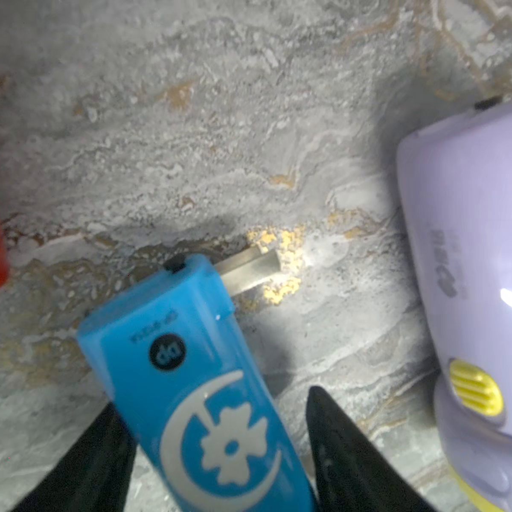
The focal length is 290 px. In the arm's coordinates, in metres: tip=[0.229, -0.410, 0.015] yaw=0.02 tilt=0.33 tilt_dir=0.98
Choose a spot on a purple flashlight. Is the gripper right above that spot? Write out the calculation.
Purple flashlight: at (498, 266)
Spot straight below the gripper: (223, 403)
Offset right in the picture ≈ 0.068 m
Offset up in the picture ≈ 0.048 m
Picture right, in the arm's axes = (cos(yaw), sin(yaw)) = (cos(0.02), sin(0.02)) = (1.000, 0.020)
Picture up, in the arm's axes = (-sin(yaw), cos(yaw)) = (-0.020, 1.000)
Move = offset right * picture right + offset up * picture up = 0.068 * (1.000, 0.020) + 0.048 * (-0.020, 1.000) = (0.067, 0.049) m
Target = tip + move = (0.229, -0.410) + (0.067, 0.049) = (0.296, -0.361) m
Distance to move = sqrt(0.067^2 + 0.049^2) = 0.083 m
Lined up (within 0.02 m)? 0.083 >= 0.02, so no
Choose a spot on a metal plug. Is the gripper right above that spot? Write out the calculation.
Metal plug: at (247, 270)
Spot straight below the gripper: (223, 403)
Offset right in the picture ≈ 0.008 m
Offset up in the picture ≈ 0.043 m
Picture right, in the arm's axes = (cos(yaw), sin(yaw)) = (cos(0.02), sin(0.02)) = (1.000, 0.020)
Picture up, in the arm's axes = (-sin(yaw), cos(yaw)) = (-0.020, 1.000)
Move = offset right * picture right + offset up * picture up = 0.008 * (1.000, 0.020) + 0.043 * (-0.020, 1.000) = (0.007, 0.043) m
Target = tip + move = (0.229, -0.410) + (0.007, 0.043) = (0.236, -0.367) m
Distance to move = sqrt(0.007^2 + 0.043^2) = 0.044 m
Lined up (within 0.02 m)? 0.044 >= 0.02, so no
